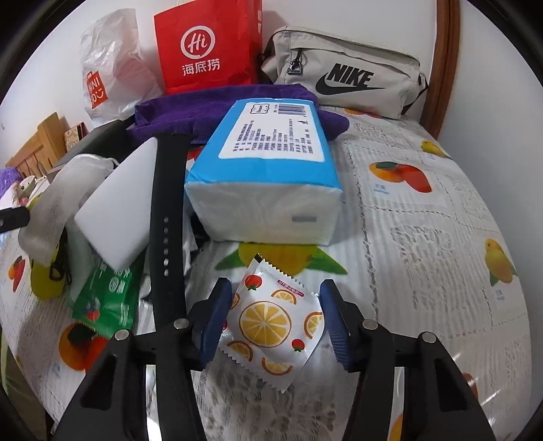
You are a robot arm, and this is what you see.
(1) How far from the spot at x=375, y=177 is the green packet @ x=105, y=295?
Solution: 0.267 meters
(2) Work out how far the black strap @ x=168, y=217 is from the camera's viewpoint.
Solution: 0.112 meters
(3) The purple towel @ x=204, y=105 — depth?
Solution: 0.362 meters
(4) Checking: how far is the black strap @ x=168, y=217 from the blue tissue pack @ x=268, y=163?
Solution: 0.066 meters
